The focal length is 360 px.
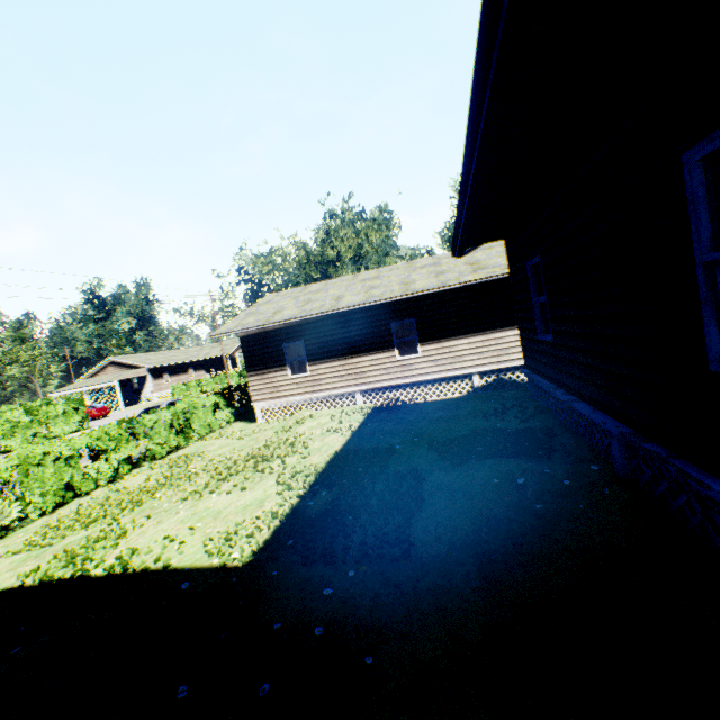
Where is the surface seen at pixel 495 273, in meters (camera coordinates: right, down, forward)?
(4.87, -3.09, 12.93)

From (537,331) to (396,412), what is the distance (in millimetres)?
4700

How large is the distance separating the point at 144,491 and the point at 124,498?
21.0 inches

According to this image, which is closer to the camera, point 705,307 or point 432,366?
point 705,307

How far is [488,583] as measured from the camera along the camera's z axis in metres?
3.27

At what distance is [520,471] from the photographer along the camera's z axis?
536 centimetres

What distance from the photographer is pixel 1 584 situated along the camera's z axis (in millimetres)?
5906

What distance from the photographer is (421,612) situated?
3086 mm

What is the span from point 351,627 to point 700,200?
13.9 feet

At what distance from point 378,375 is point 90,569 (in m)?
11.6

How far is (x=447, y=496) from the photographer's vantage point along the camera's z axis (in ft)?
16.5

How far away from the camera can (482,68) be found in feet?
8.57

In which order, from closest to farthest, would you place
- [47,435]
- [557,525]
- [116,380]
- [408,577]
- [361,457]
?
[408,577]
[557,525]
[361,457]
[47,435]
[116,380]

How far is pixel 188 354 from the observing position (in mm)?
55656

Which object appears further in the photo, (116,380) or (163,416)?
(116,380)

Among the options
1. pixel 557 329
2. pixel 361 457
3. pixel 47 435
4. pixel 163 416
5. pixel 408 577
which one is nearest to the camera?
pixel 408 577

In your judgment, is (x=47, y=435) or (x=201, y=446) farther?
(x=47, y=435)

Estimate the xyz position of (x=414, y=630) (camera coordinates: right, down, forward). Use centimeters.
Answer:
(44, 219, 292)

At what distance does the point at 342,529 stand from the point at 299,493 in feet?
5.45

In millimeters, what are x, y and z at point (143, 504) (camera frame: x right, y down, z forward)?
(-4991, 3332, 8297)

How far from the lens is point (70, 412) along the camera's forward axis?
27203 millimetres

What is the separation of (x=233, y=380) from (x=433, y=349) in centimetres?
3775

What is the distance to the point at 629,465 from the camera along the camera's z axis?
15.1ft
